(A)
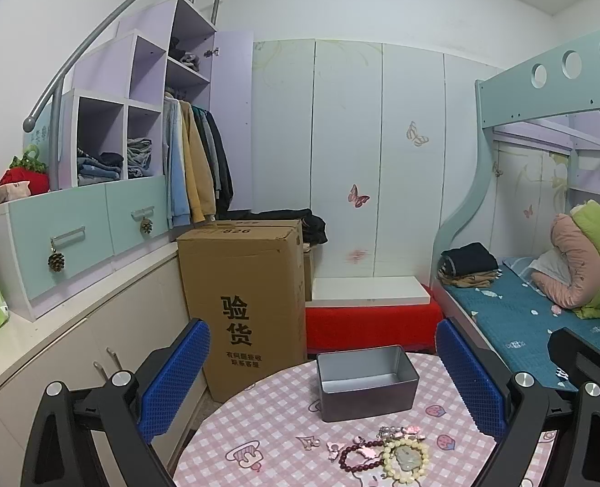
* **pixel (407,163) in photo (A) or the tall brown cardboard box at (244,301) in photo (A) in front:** tall brown cardboard box at (244,301) in photo (A)
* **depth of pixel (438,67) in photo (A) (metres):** 1.34
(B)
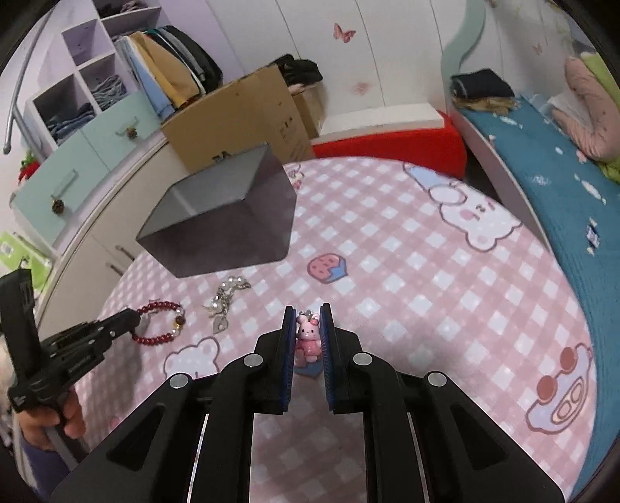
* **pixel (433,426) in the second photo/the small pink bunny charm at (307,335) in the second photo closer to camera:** pixel (433,426) in the second photo
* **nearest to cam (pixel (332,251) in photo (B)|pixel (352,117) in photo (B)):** pixel (332,251) in photo (B)
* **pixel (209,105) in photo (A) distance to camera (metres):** 1.46
